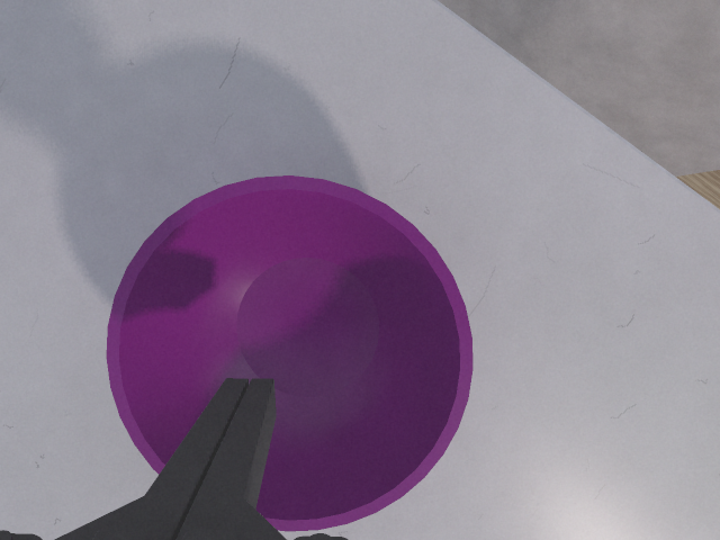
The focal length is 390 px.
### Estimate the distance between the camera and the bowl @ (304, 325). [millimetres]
Around 122 mm.

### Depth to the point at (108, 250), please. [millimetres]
Around 124 mm.

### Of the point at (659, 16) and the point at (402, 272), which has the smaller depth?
The point at (402, 272).

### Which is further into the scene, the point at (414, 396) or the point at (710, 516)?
The point at (710, 516).

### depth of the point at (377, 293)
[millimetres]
Around 119 mm.

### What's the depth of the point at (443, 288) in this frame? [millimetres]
Around 89 mm.

